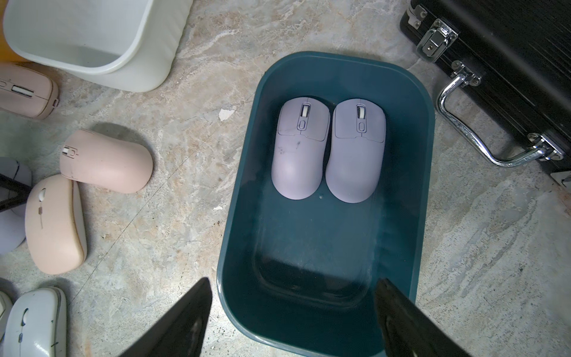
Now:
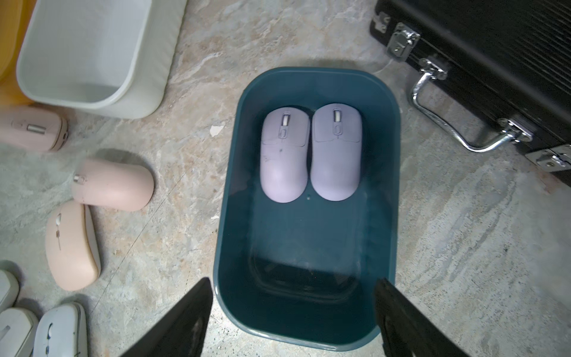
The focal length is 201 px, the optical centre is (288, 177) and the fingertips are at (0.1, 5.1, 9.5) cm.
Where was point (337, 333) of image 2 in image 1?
[343, 345]
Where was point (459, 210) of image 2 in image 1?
[477, 224]
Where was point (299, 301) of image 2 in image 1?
[303, 306]
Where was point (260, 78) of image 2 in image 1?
[283, 62]
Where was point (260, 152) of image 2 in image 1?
[275, 142]
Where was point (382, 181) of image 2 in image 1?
[403, 185]
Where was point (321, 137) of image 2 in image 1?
[343, 133]
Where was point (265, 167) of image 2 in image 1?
[279, 159]
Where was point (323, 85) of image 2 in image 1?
[349, 77]
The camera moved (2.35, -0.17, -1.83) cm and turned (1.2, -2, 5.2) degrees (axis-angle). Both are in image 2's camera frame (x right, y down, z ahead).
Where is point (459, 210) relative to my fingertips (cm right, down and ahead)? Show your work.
In image 1: (477, 224)
Lens distortion: small
Corrected for the turn = (477, 224) rotated by (-1.2, 2, -5.2) degrees = (495, 212)
Shift in x = 495 − 459 = 36 px
Pixels from centre = 495 − 288 = 207 px
Depth = (focal length × move right − pixels from centre × move ahead) ÷ shift = (201 × 2.35 − 207 × (-1.83)) ÷ 36 = (472.35 − (-378.81)) ÷ 36 = 851.16 ÷ 36 = 23.6 cm
Right of the camera ≈ 20.2 cm
Down from the camera ≈ 3.7 cm
Offset = (right, down, depth) − fingertips = (20.2, 3.7, 23.6) − (0.1, 5.1, 9.5) = (20.1, -1.4, 14.1) cm
If I closed now, would that point be between the fingertips? no
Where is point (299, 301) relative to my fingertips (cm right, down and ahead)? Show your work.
In image 1: (303, 306)
Lens distortion: small
Corrected for the turn = (303, 306) rotated by (-1.2, 2, -5.2) degrees = (322, 310)
Shift in x = 322 − 299 = 23 px
Pixels from centre = 322 − 288 = 34 px
Depth = (focal length × move right − pixels from centre × move ahead) ÷ shift = (201 × 2.35 − 34 × (-1.83)) ÷ 23 = (472.35 − (-62.22)) ÷ 23 = 534.57 ÷ 23 = 23.2 cm
Right of the camera ≈ 1.3 cm
Down from the camera ≈ 13.5 cm
Offset = (right, down, depth) − fingertips = (1.3, 13.5, 23.2) − (0.1, 5.1, 9.5) = (1.2, 8.4, 13.7) cm
If I closed now, would that point be between the fingertips? no
